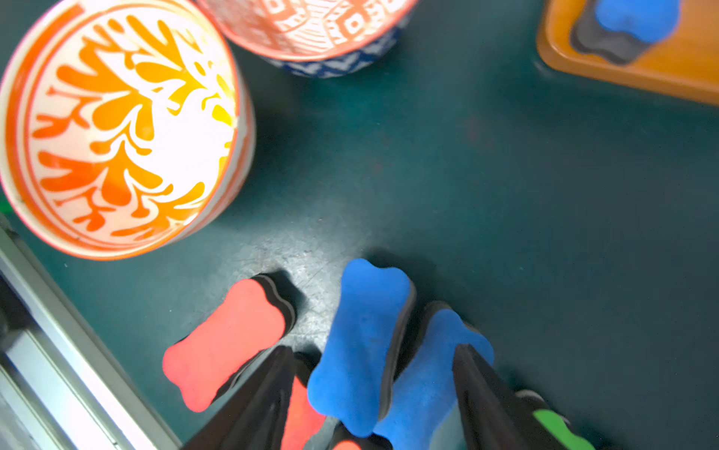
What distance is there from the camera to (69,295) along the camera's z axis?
6.77 inches

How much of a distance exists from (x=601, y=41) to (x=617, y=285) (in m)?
0.12

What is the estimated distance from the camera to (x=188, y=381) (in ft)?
0.47

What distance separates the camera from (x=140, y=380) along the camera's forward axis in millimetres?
164

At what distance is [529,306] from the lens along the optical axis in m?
0.15

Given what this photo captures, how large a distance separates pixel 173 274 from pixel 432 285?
168 millimetres

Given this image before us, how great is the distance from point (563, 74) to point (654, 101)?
0.05 metres

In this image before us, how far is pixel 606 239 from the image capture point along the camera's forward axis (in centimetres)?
14.5

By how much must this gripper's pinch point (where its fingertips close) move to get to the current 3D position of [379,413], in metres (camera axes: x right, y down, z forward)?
(0.003, 0.031, 0.021)

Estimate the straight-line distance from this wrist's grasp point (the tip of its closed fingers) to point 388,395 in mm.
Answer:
39

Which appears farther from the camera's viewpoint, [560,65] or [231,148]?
[560,65]

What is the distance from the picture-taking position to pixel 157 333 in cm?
16.5

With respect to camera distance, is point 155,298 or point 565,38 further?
point 155,298

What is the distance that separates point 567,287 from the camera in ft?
0.48

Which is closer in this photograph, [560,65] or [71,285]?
[560,65]

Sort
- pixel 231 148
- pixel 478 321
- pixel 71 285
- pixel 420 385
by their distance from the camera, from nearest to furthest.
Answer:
pixel 231 148 → pixel 420 385 → pixel 478 321 → pixel 71 285

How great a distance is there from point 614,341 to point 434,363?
0.347 feet

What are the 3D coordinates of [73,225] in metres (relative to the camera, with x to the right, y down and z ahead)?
(-0.133, 0.002, 0.116)

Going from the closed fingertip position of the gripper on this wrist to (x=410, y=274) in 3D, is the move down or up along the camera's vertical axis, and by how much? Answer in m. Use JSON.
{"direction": "up", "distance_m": 0.021}

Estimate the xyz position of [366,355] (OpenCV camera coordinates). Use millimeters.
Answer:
(2, 61, 123)

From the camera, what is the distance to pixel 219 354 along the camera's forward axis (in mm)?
142

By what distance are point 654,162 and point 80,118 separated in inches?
12.45

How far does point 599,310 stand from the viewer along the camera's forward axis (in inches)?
5.64

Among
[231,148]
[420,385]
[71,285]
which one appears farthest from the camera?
[71,285]

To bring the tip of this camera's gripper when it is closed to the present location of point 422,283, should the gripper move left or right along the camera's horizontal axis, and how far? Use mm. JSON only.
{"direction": "right", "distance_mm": 31}

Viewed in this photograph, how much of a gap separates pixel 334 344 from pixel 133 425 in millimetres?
151

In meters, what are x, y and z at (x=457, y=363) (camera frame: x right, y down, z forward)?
(0.035, 0.049, 0.093)
